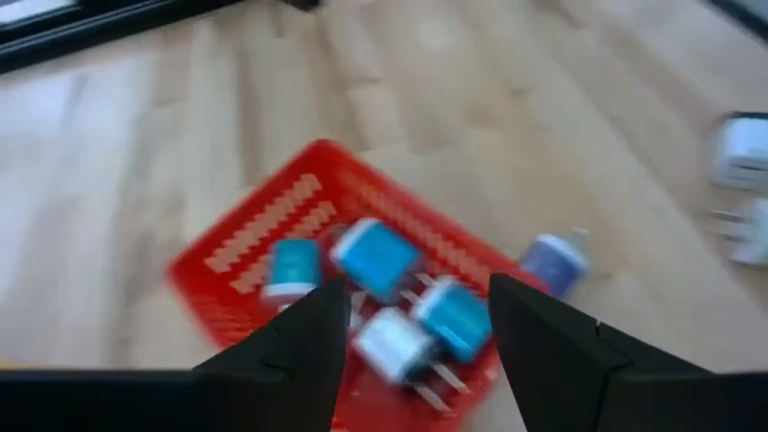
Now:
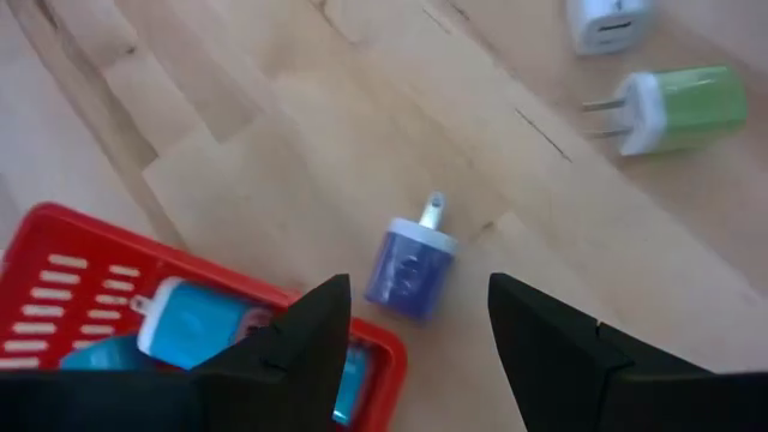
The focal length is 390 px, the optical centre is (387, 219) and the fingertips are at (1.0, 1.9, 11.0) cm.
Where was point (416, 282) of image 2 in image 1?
[558, 270]
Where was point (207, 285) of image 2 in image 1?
[394, 230]
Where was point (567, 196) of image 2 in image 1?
[676, 274]
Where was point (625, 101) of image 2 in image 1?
[748, 220]
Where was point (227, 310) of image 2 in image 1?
[404, 250]
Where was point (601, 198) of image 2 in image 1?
[706, 285]
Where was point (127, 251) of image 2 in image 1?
[346, 191]
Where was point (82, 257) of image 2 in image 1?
[321, 183]
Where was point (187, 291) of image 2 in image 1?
[380, 231]
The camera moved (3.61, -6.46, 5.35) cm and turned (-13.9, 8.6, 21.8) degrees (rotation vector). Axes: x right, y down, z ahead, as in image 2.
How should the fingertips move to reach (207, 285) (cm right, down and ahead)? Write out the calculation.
Same point in image 1: (394, 230)
Lens distortion: small
With the camera's turn undone = (394, 230) rotated by (13.9, -8.6, -21.8) degrees = (321, 144)
Disparity in y = 144 - 285 = -141 px
Pixels from centre = 144 - 219 = -75 px
Depth = (focal length * move down - pixels from centre * move ahead) / disparity = (390 * (-6.46) - (-75) * 5.35) / (-141) = (-2519.4 - (-401.25)) / (-141) = -2118.15 / (-141) = 15.0 cm
Right of the camera = (x - centre x) * depth / focal length = (207 - 387) * 15.0 / 390 = -6.9 cm
Down from the camera = (y - centre y) * depth / focal length = (285 - 219) * 15.0 / 390 = 2.5 cm
Offset = (right, down, depth) - fingertips = (-6.9, 2.5, 15.0) - (1.0, 1.9, 11.0) = (-7.9, 0.6, 4.0) cm
Would closing now pinch that exact spot? no
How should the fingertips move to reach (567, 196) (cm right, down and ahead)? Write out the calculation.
Same point in image 1: (676, 274)
Lens distortion: small
With the camera's turn undone = (676, 274) rotated by (13.9, -8.6, -21.8) degrees = (584, 87)
Disparity in y = 87 - 196 = -109 px
Pixels from centre = 87 - 219 = -132 px
Depth = (focal length * move down - pixels from centre * move ahead) / disparity = (390 * (-6.46) - (-132) * 5.35) / (-109) = (-2519.4 - (-706.2)) / (-109) = -1813.2 / (-109) = 16.6 cm
Right of the camera = (x - centre x) * depth / focal length = (567 - 387) * 16.6 / 390 = 7.7 cm
Down from the camera = (y - centre y) * depth / focal length = (196 - 219) * 16.6 / 390 = -1.0 cm
Offset = (right, down, depth) - fingertips = (7.7, -1.0, 16.6) - (1.0, 1.9, 11.0) = (6.7, -2.9, 5.6) cm
Would closing now pinch that exact spot? no
